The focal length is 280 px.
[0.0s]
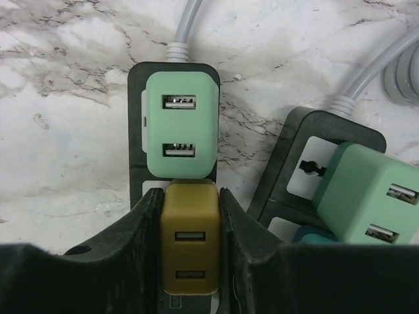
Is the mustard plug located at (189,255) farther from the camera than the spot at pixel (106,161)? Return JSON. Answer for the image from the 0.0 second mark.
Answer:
{"result": false}
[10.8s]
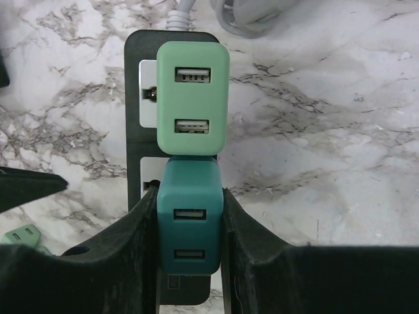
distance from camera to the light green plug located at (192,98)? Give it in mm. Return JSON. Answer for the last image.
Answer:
{"result_mm": 115}
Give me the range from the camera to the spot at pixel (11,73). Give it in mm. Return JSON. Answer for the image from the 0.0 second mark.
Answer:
{"result_mm": 182}
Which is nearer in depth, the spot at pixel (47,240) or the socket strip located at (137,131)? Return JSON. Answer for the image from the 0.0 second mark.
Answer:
{"result": "socket strip located at (137,131)"}
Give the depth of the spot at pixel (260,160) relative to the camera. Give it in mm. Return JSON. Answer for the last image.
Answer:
{"result_mm": 260}
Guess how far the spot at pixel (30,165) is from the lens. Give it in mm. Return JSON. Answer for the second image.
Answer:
{"result_mm": 375}
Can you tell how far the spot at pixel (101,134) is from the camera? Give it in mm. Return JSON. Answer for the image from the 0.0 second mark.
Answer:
{"result_mm": 188}
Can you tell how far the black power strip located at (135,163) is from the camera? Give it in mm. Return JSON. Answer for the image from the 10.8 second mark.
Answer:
{"result_mm": 152}
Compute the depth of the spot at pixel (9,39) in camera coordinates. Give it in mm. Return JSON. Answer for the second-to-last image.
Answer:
{"result_mm": 177}
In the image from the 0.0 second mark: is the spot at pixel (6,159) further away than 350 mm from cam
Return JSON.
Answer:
{"result": false}
